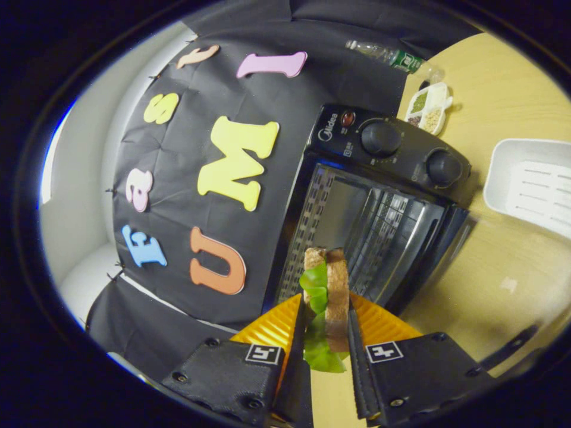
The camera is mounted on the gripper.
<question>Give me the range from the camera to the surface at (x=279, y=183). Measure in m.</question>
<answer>0.665 metres</answer>
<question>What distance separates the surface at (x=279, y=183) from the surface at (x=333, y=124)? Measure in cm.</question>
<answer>52.8 centimetres</answer>
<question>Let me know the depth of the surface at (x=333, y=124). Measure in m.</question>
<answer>0.141 metres</answer>
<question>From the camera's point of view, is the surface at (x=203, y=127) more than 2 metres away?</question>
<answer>no</answer>
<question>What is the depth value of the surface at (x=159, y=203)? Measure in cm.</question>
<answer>81.1 centimetres</answer>
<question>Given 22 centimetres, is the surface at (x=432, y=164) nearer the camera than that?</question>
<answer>yes</answer>
